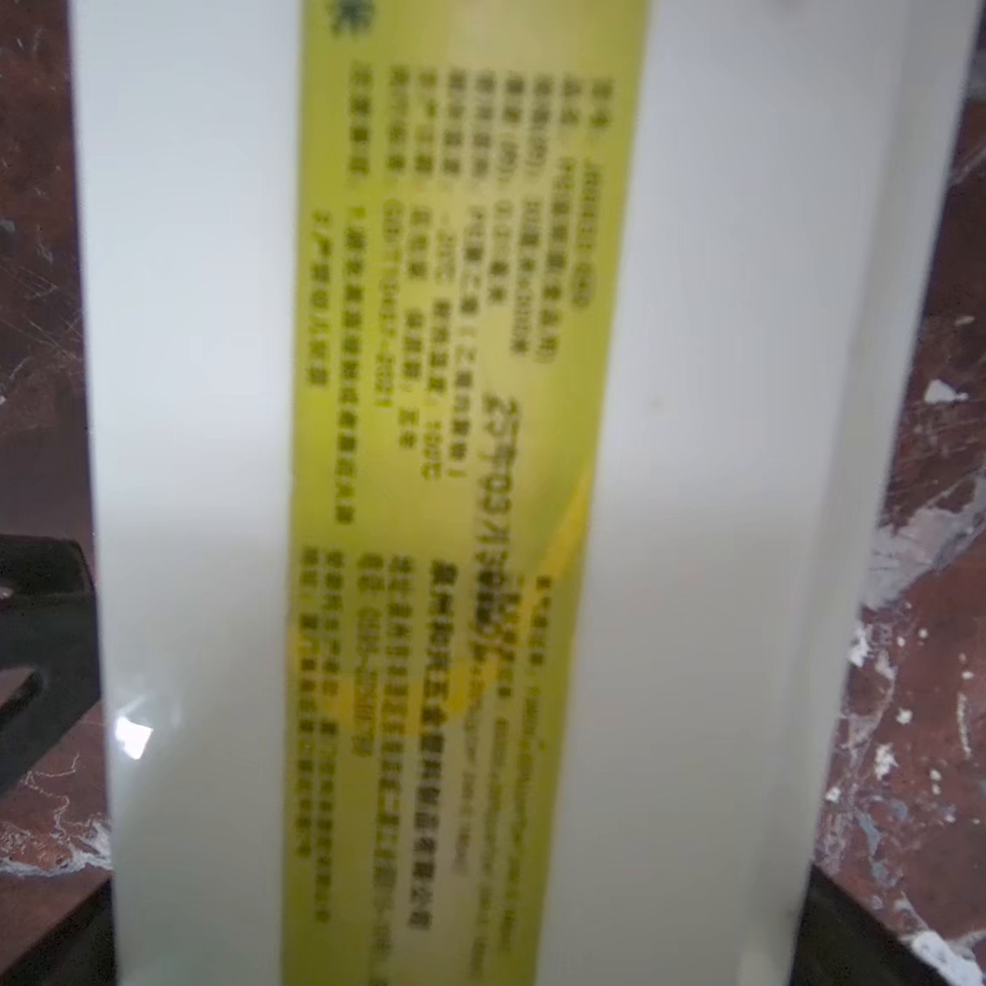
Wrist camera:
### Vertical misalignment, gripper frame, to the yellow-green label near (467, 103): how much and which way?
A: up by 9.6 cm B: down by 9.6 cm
A

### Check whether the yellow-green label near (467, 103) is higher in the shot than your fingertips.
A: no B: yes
B

